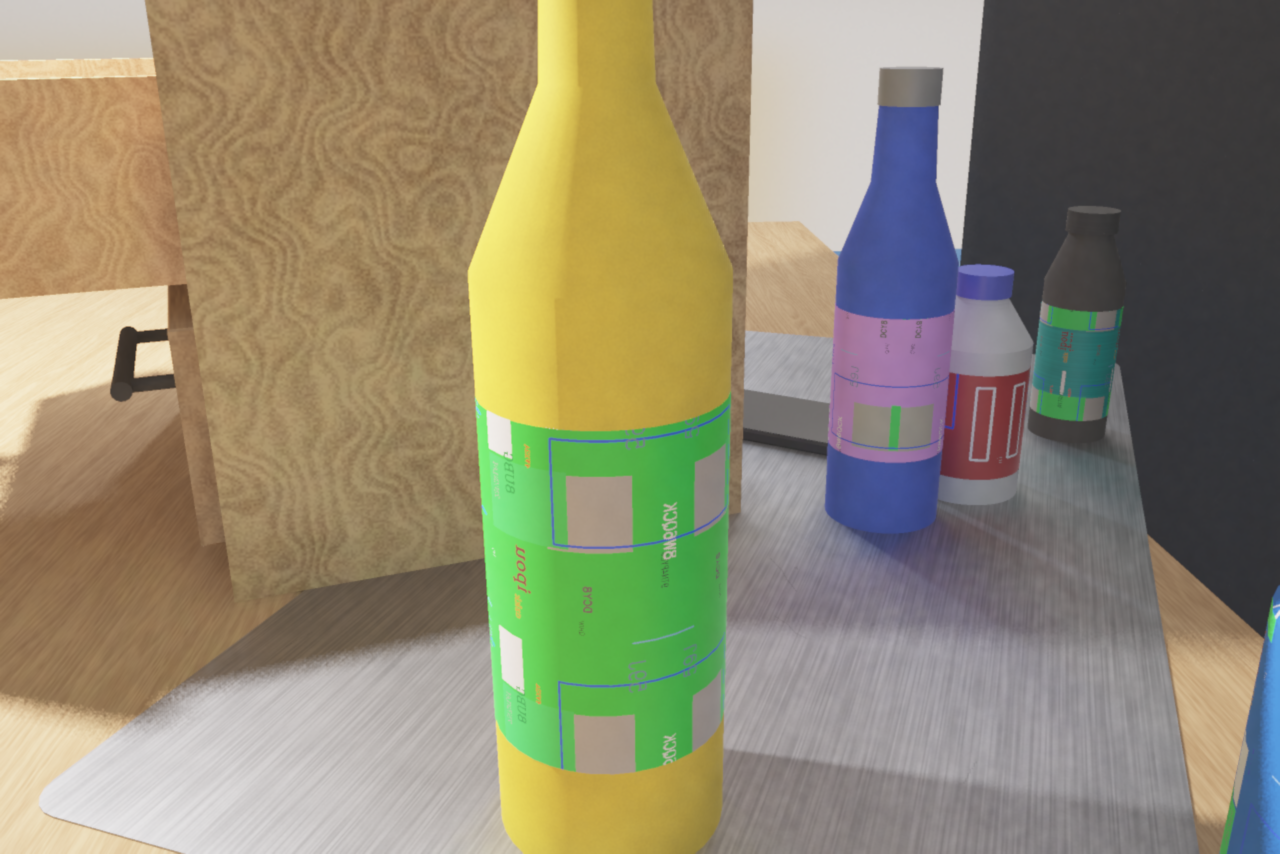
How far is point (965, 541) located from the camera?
57.3 cm

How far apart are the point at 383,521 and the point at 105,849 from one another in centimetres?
20.0

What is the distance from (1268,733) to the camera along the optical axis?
271 millimetres

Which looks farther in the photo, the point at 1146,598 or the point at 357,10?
the point at 1146,598

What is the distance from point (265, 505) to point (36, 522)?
0.186m

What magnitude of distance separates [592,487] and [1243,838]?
0.189 meters

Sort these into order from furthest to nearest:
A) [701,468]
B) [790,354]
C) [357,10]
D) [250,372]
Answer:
[790,354]
[250,372]
[357,10]
[701,468]

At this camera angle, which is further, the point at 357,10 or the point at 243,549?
the point at 243,549

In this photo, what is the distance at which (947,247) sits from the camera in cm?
54.4

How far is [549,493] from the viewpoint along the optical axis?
307mm

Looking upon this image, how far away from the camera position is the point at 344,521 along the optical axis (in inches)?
20.73

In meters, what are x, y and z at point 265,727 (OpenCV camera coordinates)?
(-0.143, 0.115, 0.426)

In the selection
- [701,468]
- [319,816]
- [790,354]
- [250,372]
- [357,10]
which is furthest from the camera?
[790,354]

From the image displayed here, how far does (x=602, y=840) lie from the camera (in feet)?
1.127

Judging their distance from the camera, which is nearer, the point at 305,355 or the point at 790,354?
the point at 305,355

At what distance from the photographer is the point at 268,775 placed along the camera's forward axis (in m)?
0.399

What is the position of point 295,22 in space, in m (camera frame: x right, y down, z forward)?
(-0.140, -0.164, 0.451)

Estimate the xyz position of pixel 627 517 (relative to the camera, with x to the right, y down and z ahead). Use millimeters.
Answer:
(-3, 25, 307)

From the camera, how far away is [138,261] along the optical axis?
1.588ft

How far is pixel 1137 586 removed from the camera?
526 mm

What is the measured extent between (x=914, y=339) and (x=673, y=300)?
0.285 metres

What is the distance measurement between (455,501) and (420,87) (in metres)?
0.194
